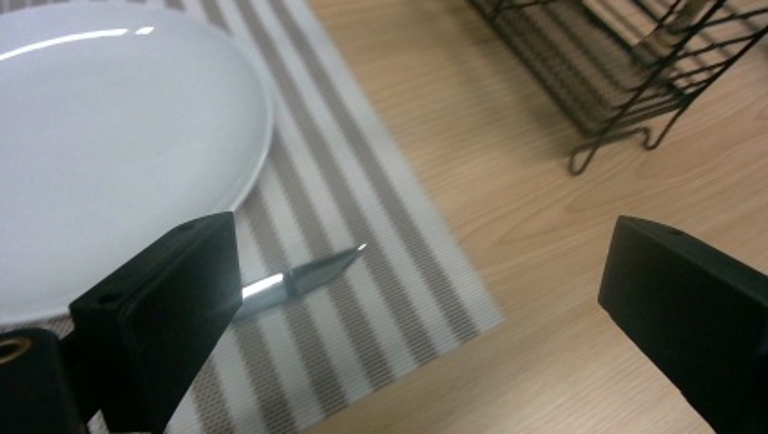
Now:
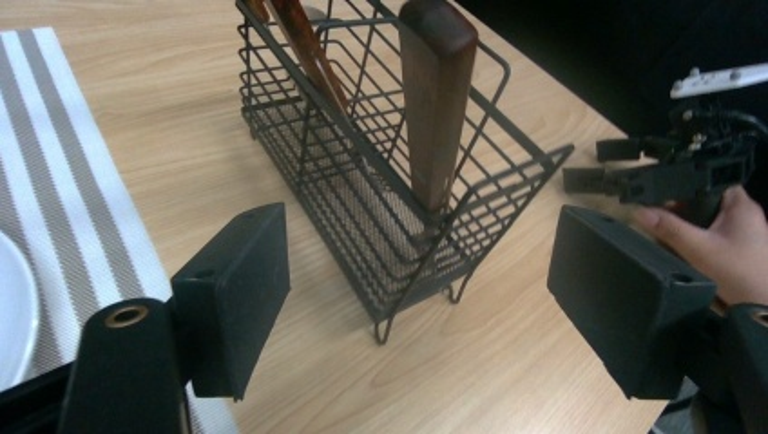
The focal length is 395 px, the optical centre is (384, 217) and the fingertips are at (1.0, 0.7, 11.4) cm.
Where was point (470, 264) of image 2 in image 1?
[684, 102]
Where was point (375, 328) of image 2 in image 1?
[571, 159]
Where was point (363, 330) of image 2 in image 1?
[555, 161]
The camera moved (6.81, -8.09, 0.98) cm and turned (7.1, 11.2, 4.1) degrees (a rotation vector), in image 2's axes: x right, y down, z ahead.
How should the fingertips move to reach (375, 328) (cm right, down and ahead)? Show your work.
In image 1: (571, 159)
Lens distortion: small
With the camera's turn undone = (571, 159) rotated by (-7.1, -11.2, -4.1) degrees = (479, 201)
Disparity in y = 201 - 328 = -127 px
Pixels from centre = 201 - 217 = -16 px
Depth = (focal length * move down - pixels from centre * move ahead) / disparity = (395 * (-8.09) - (-16) * 0.98) / (-127) = (-3195.55 - (-15.68)) / (-127) = -3179.87 / (-127) = 25.0 cm
Right of the camera = (x - centre x) * depth / focal length = (375 - 384) * 25.0 / 395 = -0.6 cm
Down from the camera = (y - centre y) * depth / focal length = (328 - 217) * 25.0 / 395 = 7.0 cm
From the fingertips = (right, down, depth) - fingertips = (-0.6, 7.0, 25.0) - (1.0, 0.7, 11.4) = (-1.6, 6.3, 13.6) cm
Between the fingers? no
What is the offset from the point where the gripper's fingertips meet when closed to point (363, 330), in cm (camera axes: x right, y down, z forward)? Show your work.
In image 1: (555, 161)
Lens distortion: small
With the camera's turn undone = (555, 161) rotated by (-7.1, -11.2, -4.1) degrees = (466, 204)
Disparity in y = 204 - 330 = -126 px
Pixels from centre = 204 - 217 = -13 px
Depth = (focal length * move down - pixels from centre * move ahead) / disparity = (395 * (-8.09) - (-13) * 0.98) / (-126) = (-3195.55 - (-12.74)) / (-126) = -3182.81 / (-126) = 25.3 cm
Right of the camera = (x - centre x) * depth / focal length = (363 - 384) * 25.3 / 395 = -1.3 cm
Down from the camera = (y - centre y) * depth / focal length = (330 - 217) * 25.3 / 395 = 7.2 cm
From the fingertips = (right, down, depth) - fingertips = (-1.3, 7.2, 25.3) - (1.0, 0.7, 11.4) = (-2.3, 6.5, 13.9) cm
Between the fingers? no
